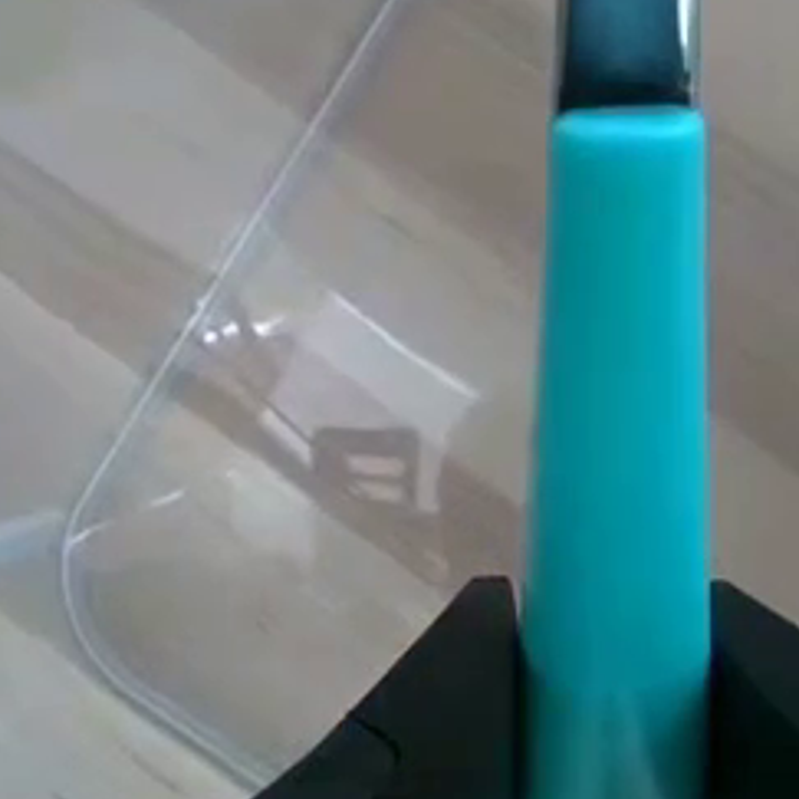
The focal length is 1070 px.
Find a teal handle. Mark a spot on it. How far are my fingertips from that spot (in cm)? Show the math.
Where the fingertips would meet: at (617, 617), depth ≈ 10.9 cm
Teal handle: at (619, 531), depth ≈ 8.1 cm
Forward = object depth − fingertip depth = 8.1 − 10.9 = -2.8 cm
Right of the fingertips ≈ -0.2 cm
Down from the fingertips ≈ -1.1 cm
Distance = √(forward² + right² + down²) = √((-2.8)² + (-0.2)² + (-1.1)²) = 3.0 cm
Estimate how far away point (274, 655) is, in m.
0.160
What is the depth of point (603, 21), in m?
0.078
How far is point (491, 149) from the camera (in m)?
0.149
